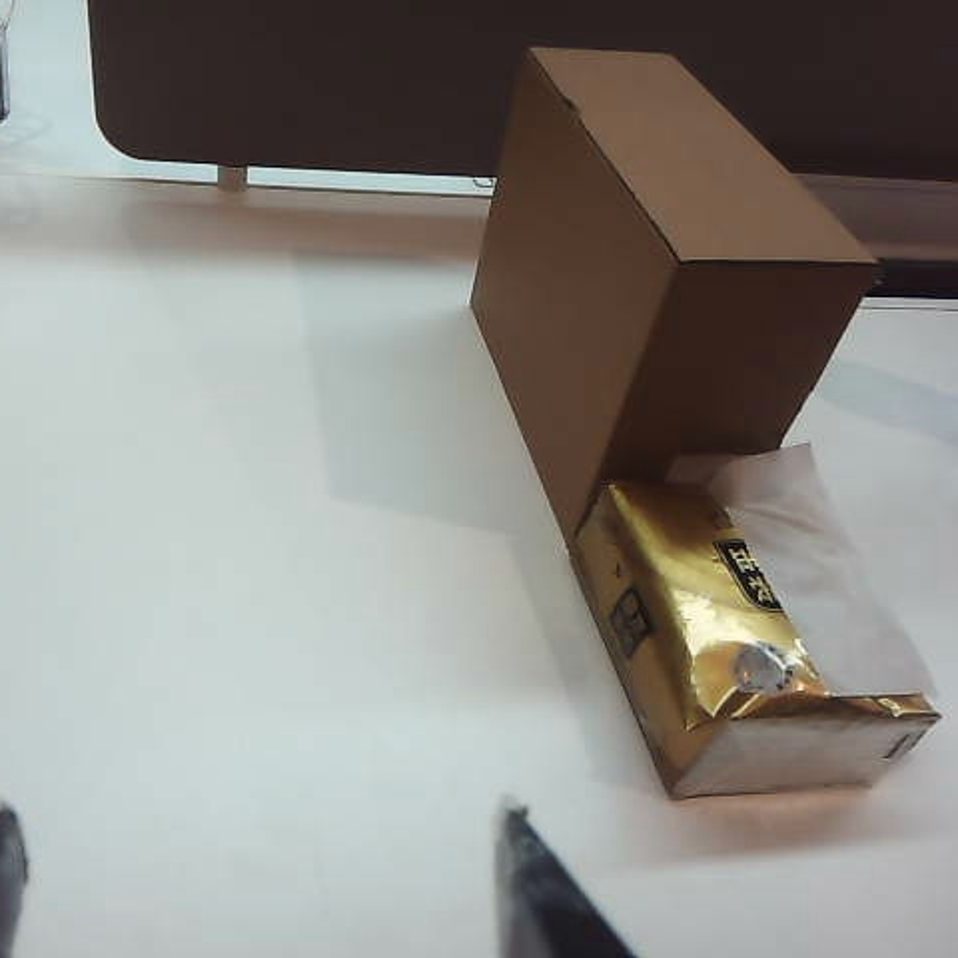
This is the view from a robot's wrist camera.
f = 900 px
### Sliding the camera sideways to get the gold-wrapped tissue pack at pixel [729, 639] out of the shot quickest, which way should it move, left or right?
Left.

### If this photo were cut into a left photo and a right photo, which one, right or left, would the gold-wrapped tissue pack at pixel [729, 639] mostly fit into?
Right.

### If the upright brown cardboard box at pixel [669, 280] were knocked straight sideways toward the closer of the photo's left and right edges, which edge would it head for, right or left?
Right.

